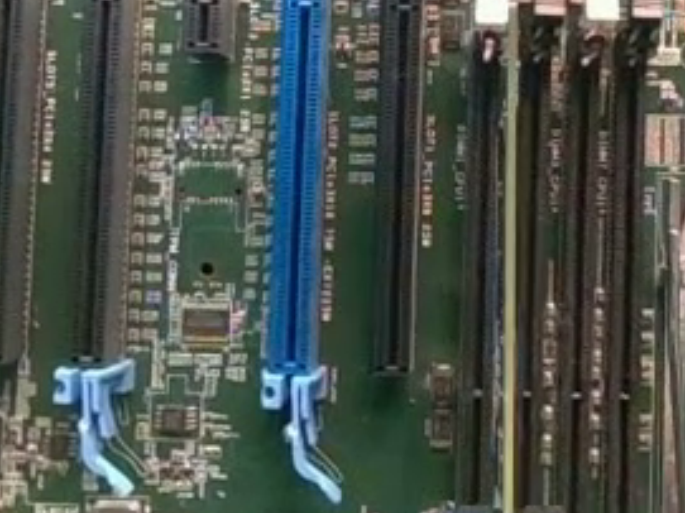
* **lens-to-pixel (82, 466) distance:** 9 inches.
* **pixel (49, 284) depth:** 9 inches.
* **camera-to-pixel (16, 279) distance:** 9 inches.
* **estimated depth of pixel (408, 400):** 8 inches.
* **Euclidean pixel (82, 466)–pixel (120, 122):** 3 inches.
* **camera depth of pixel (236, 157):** 9 inches.
